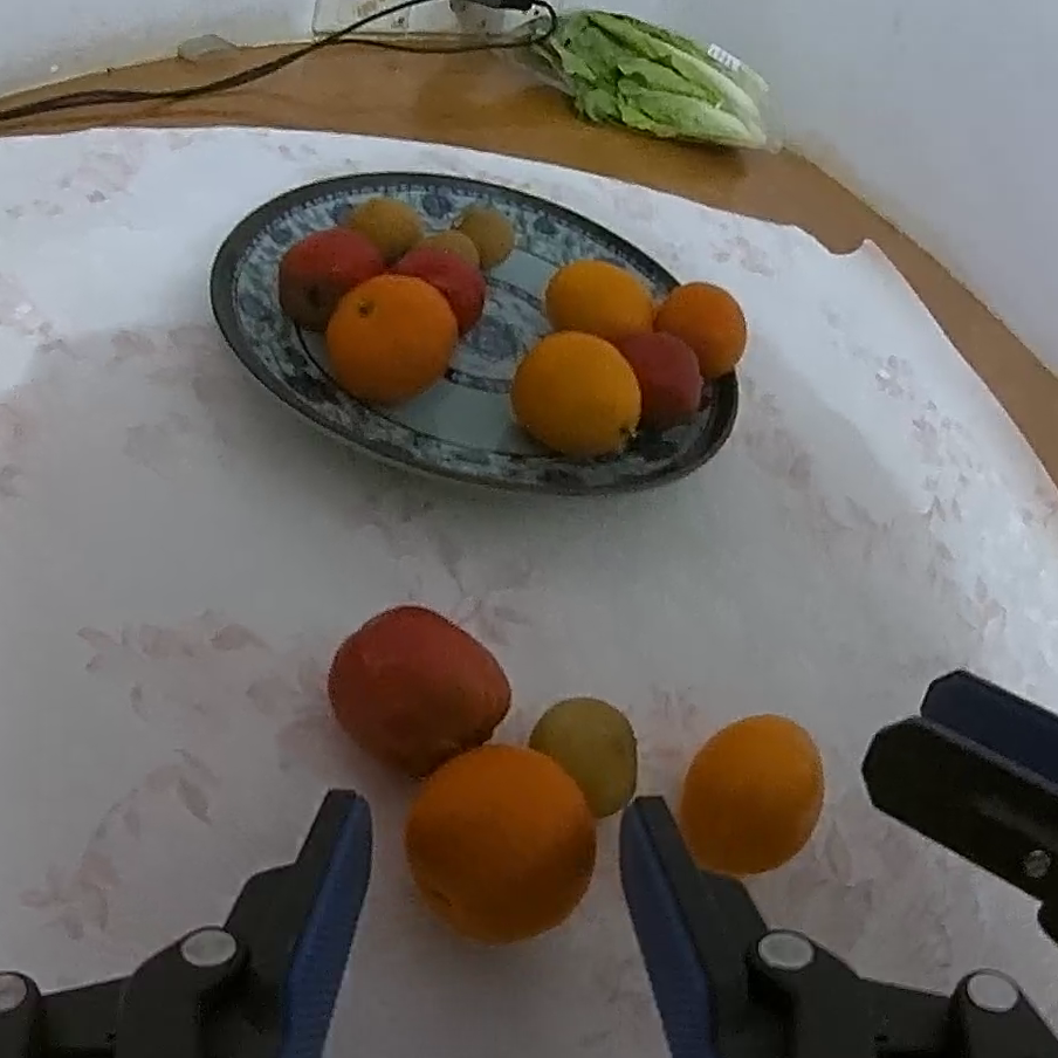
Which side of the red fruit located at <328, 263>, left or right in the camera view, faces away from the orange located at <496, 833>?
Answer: Left
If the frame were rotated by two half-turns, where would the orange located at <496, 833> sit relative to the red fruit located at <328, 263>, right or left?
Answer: Right
